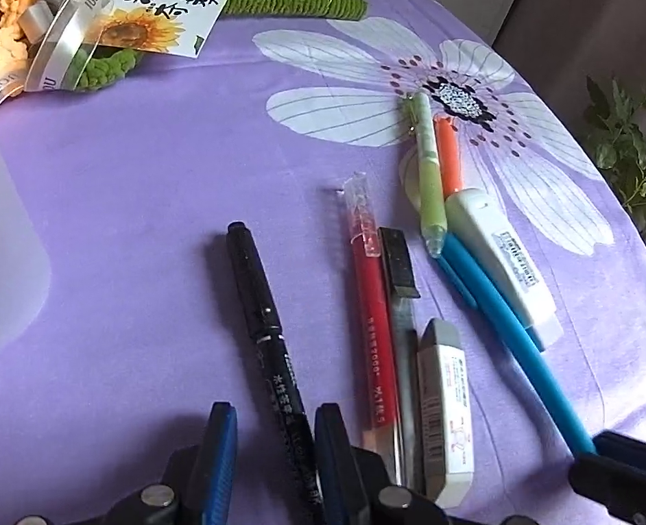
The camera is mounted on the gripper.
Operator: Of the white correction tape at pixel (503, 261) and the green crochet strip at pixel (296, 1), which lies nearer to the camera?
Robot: The white correction tape.
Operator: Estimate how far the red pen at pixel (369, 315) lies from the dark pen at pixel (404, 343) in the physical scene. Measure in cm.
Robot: Around 1.6 cm.
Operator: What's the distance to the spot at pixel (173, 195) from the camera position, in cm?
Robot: Around 16.8 cm.
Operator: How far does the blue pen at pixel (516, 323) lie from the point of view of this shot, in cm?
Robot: Around 15.6 cm.
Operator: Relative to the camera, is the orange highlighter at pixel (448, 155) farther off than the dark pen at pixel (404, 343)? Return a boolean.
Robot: True
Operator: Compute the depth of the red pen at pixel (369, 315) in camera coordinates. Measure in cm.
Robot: Around 15.0 cm.
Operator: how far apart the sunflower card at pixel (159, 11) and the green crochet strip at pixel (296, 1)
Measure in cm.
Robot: Around 10.7 cm.
